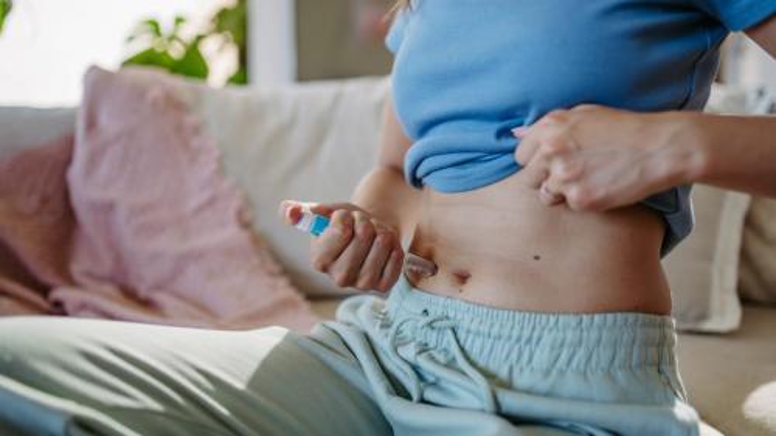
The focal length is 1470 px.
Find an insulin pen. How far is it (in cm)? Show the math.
Pixel: (323, 224)
Opposite edges: (300, 219), (435, 270)
Size in pixels = sqrt((435 - 300)^2 + (270 - 219)^2) = 144 px
True size: about 15.3 cm
Depth = focal length * true size / size in pixels = 1470 * 15.3 / 144 = 156.2 cm
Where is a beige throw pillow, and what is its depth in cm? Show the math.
Pixel: (708, 262)
Opposite edges: (699, 331), (719, 190)
Size in pixels = sqrt((719 - 699)^2 + (331 - 190)^2) = 142 px
True size: about 22.7 cm
Depth = focal length * true size / size in pixels = 1470 * 22.7 / 142 = 235.0 cm
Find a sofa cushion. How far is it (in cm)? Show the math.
Pixel: (294, 152)
Opposite edges: (291, 86), (304, 292)
Size in pixels = sqrt((304 - 291)^2 + (292 - 86)^2) = 206 px
True size: about 37.4 cm
Depth = focal length * true size / size in pixels = 1470 * 37.4 / 206 = 266.9 cm
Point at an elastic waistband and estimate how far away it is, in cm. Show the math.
Pixel: (536, 334)
Opposite edges: (390, 312), (672, 349)
Size in pixels = sqrt((672 - 390)^2 + (349 - 312)^2) = 284 px
True size: about 28.0 cm
Depth = focal length * true size / size in pixels = 1470 * 28.0 / 284 = 144.9 cm
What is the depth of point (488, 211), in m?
1.51
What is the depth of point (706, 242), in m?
2.35
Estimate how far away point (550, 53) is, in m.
1.46
